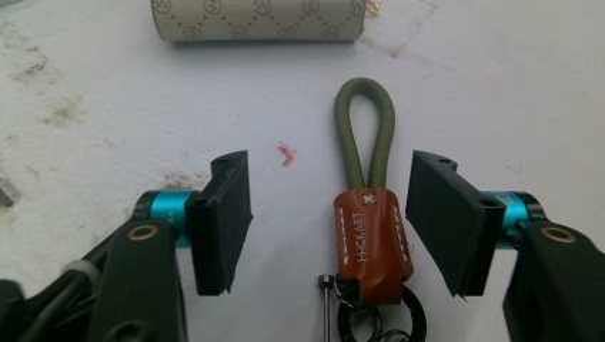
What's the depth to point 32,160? 13.1 cm
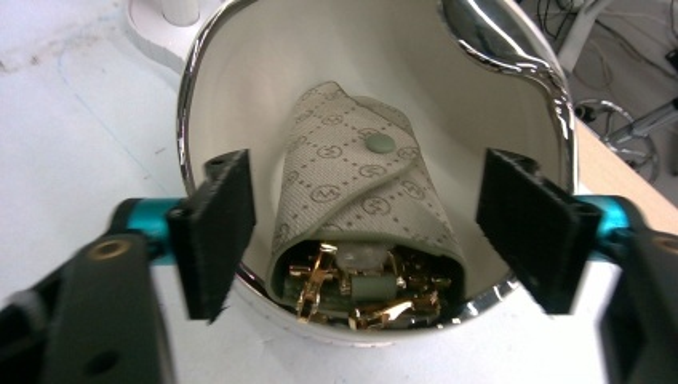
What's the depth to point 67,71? 18.6 cm
